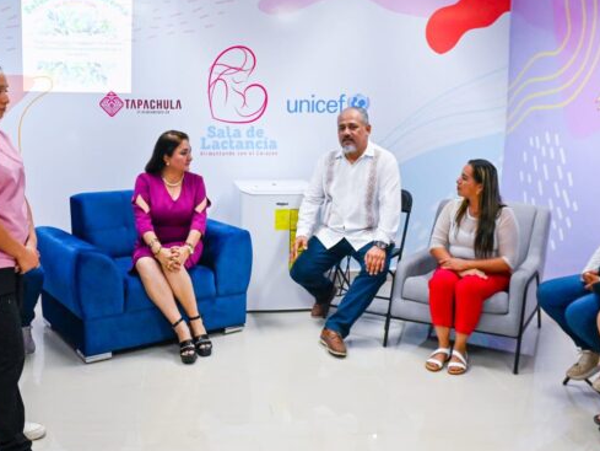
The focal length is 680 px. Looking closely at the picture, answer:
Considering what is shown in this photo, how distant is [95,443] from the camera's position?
2914 mm

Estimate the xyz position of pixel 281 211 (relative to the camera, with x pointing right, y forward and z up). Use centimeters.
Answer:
(-13, 485, 10)

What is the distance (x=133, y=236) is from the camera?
4.51 m

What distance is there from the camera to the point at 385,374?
3.85 metres

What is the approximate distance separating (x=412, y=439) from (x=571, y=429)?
0.76 meters

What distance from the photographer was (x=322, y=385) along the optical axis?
12.0 feet

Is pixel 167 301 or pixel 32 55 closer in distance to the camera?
pixel 167 301

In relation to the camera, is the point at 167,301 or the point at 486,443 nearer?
the point at 486,443

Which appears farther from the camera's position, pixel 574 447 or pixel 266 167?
pixel 266 167

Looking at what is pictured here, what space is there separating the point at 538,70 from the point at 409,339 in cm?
257

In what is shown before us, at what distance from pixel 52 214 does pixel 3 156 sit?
302 cm

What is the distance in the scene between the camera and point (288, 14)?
545cm

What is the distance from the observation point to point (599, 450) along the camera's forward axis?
10.1 feet

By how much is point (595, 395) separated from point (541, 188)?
2339 mm

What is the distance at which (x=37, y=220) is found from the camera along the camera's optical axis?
5347 millimetres

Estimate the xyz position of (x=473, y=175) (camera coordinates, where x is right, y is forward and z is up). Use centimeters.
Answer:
(98, 400, 29)

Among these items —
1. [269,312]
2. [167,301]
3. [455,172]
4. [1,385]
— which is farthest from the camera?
[455,172]

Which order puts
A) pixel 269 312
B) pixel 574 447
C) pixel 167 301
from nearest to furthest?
pixel 574 447
pixel 167 301
pixel 269 312

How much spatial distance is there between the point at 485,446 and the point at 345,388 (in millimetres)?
806

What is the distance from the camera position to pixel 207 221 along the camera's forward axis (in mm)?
4622

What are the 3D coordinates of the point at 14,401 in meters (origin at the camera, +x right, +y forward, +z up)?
(-1.10, 2.55, -0.68)

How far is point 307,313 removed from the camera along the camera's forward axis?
16.2 ft

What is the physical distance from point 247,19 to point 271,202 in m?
1.59
